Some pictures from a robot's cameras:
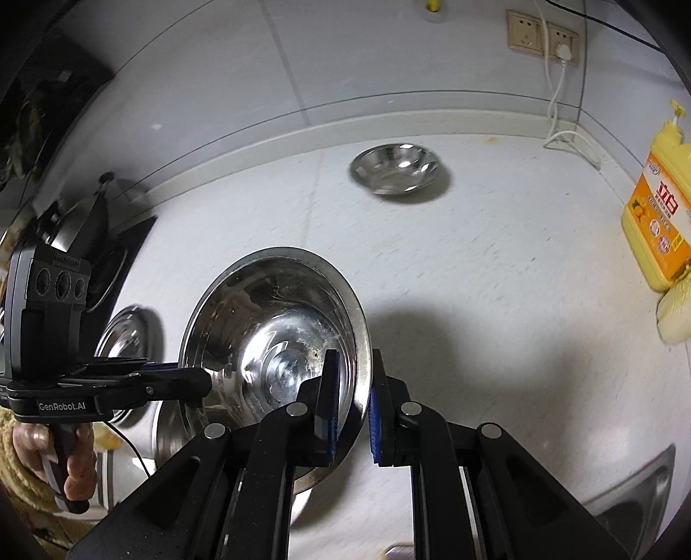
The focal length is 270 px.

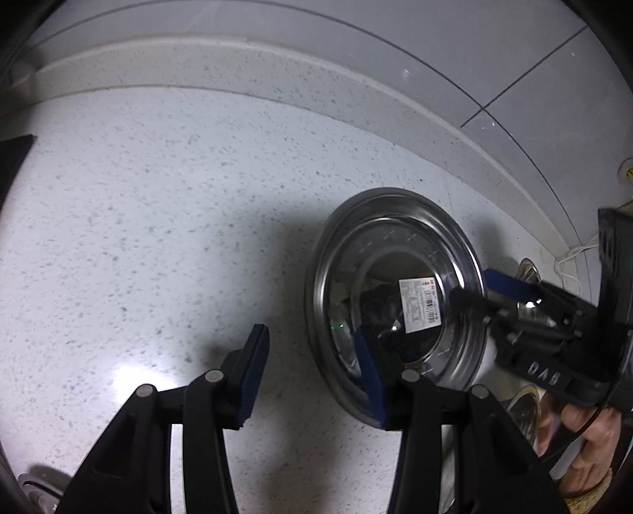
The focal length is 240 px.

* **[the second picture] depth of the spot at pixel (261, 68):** 131 millimeters
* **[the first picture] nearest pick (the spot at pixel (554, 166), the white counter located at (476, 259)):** The white counter located at (476, 259)
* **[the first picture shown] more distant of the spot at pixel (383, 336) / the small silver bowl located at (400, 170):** The small silver bowl located at (400, 170)
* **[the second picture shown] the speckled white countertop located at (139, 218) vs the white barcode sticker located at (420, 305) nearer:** The speckled white countertop
